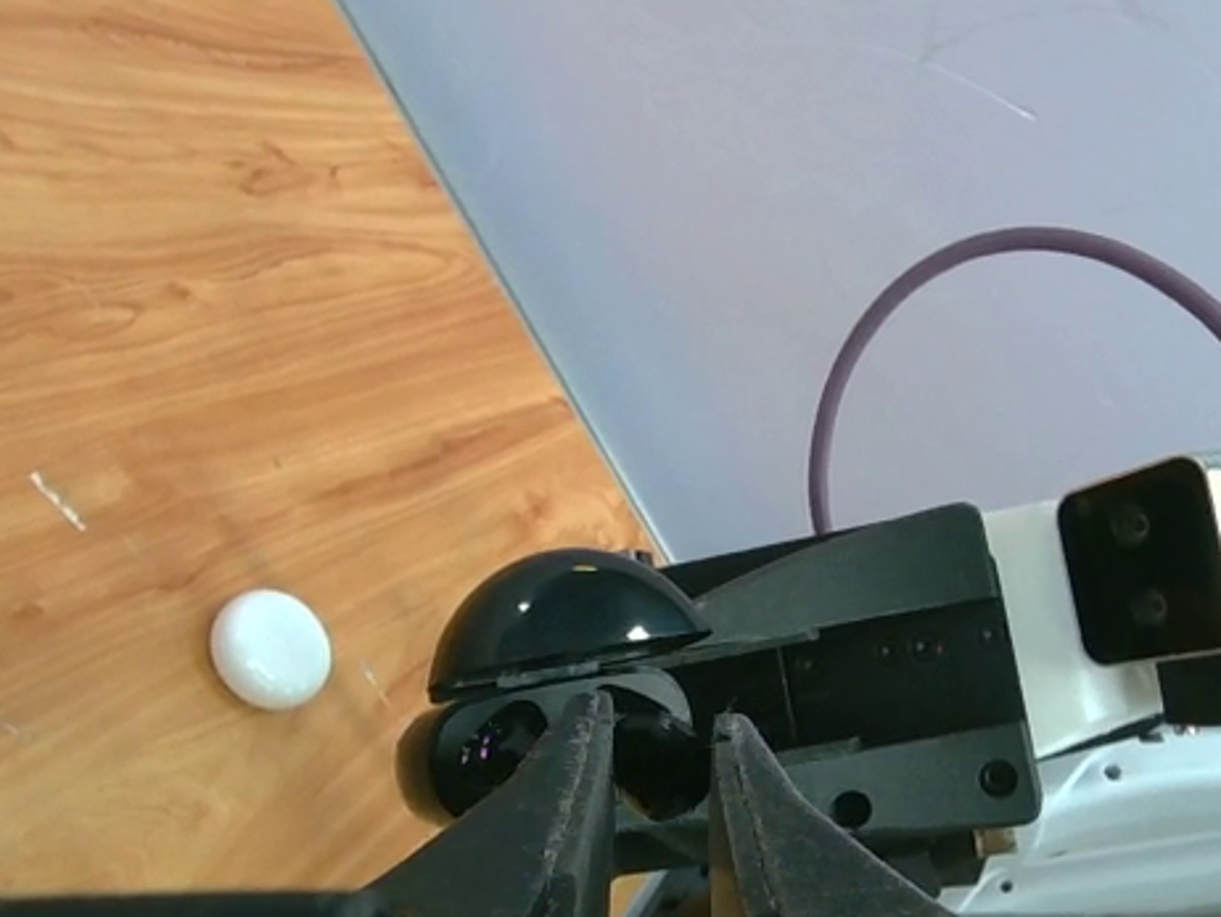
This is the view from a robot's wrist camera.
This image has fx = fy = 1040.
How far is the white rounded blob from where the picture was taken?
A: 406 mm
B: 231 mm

A

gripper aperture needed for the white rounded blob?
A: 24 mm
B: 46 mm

B

